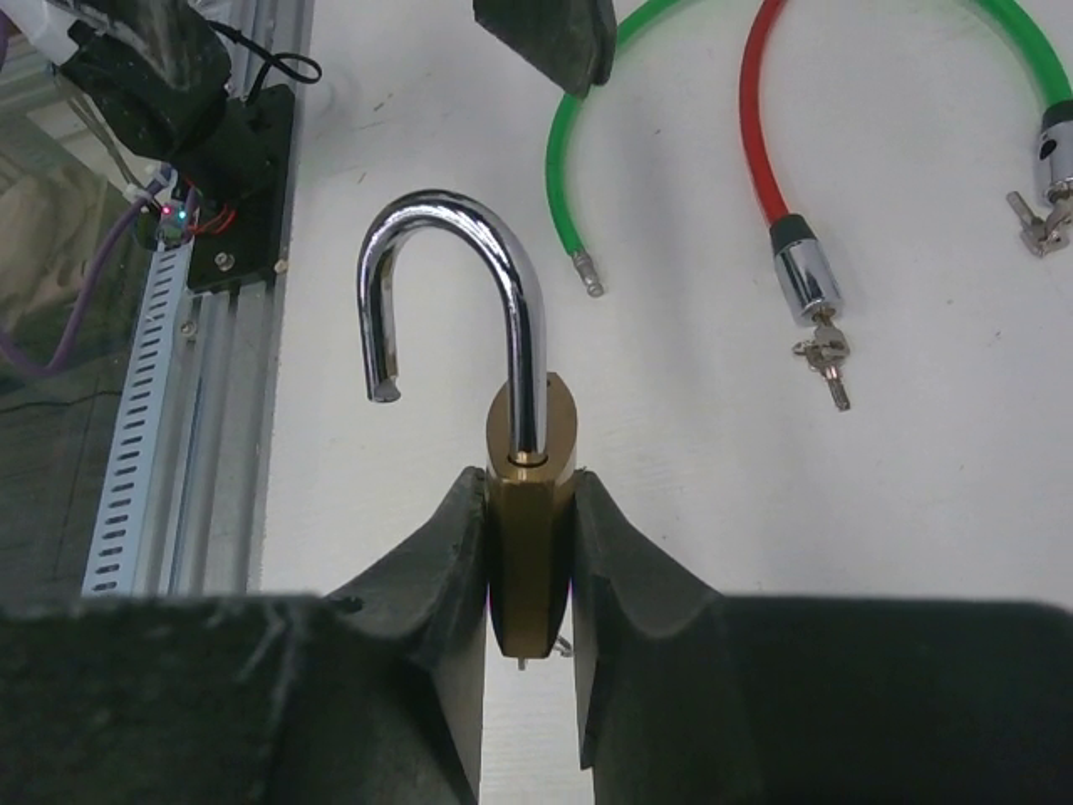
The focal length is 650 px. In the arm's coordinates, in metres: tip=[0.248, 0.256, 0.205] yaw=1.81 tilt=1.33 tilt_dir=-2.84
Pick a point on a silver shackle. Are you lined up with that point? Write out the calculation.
Silver shackle: at (456, 213)
Where the gripper would land if lowered vertically: (532, 484)
Gap right in the picture ≈ 0.005 m, ignoring height (the point only appears left of the landing spot because of the viewpoint)
Gap up in the picture ≈ 0.020 m
Picture right, in the arm's axes = (cos(yaw), sin(yaw)) = (cos(1.81), sin(1.81)) = (-0.237, 0.972)
Picture up, in the arm's axes = (-sin(yaw), cos(yaw)) = (-0.972, -0.237)
Move = gap right * picture right + gap up * picture up = 0.005 * (-0.237, 0.972) + 0.020 * (-0.972, -0.237) = (-0.021, 0.000) m
Goal = tip + move = (0.248, 0.256) + (-0.021, 0.000) = (0.227, 0.256) m
Length of the move = sqrt((-0.021)^2 + 0.000^2) = 0.021 m
Lined up (within 0.02 m)? 0.021 >= 0.02, so no
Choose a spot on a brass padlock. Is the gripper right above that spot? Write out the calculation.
Brass padlock: at (533, 411)
Where the gripper would land if lowered vertically: (532, 484)
Gap right in the picture ≈ 0.012 m
Gap up in the picture ≈ -0.005 m, ignoring height (the point only appears above the landing spot because of the viewpoint)
Picture right, in the arm's axes = (cos(yaw), sin(yaw)) = (cos(1.81), sin(1.81)) = (-0.237, 0.972)
Picture up, in the arm's axes = (-sin(yaw), cos(yaw)) = (-0.972, -0.237)
Move = gap right * picture right + gap up * picture up = 0.012 * (-0.237, 0.972) + (-0.005) * (-0.972, -0.237) = (0.002, 0.013) m
Goal = tip + move = (0.248, 0.256) + (0.002, 0.013) = (0.250, 0.269) m
Length of the move = sqrt(0.002^2 + 0.013^2) = 0.013 m
Lined up (within 0.02 m)? 0.013 < 0.02, so yes
